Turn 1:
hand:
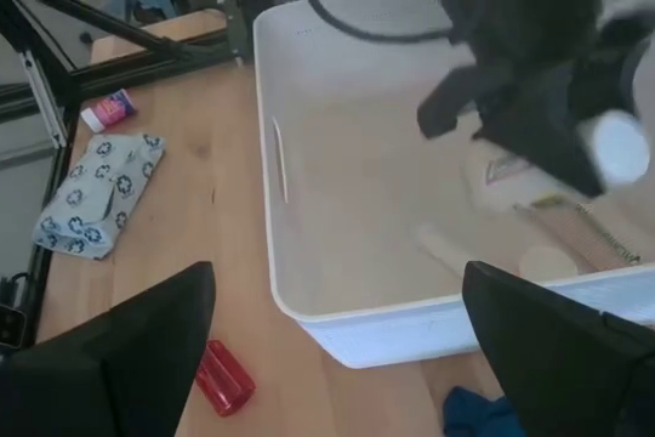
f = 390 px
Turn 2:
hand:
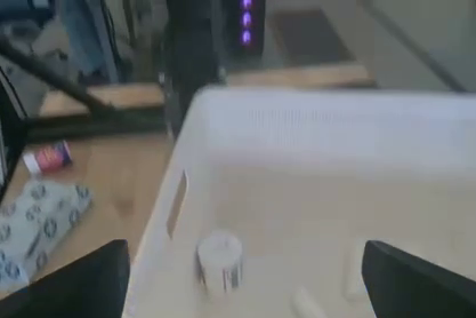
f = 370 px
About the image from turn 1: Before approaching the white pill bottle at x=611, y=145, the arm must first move 7.0 inches to the right and 0.5 inches up.
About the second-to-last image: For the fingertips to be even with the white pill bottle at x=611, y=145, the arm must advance 5.4 inches.
